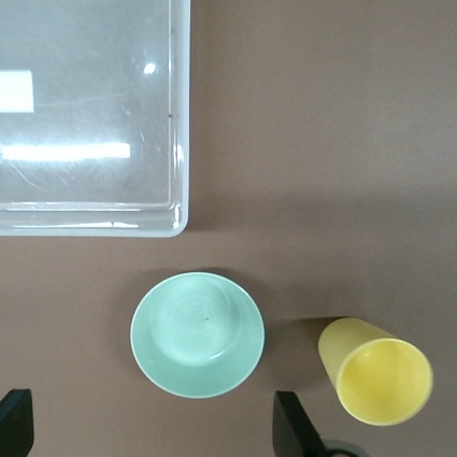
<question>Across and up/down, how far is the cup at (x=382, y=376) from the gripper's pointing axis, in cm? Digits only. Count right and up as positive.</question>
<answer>[19.8, -6.6]</answer>
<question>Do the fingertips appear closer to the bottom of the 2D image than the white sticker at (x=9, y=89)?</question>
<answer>yes</answer>
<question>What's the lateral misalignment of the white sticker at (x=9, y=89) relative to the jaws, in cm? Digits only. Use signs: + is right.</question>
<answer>-14.5</answer>
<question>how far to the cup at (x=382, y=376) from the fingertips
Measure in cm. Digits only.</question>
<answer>29.8</answer>
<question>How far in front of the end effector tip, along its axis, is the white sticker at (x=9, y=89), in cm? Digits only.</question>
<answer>23.1</answer>
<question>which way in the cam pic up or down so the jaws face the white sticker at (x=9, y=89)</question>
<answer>up</answer>
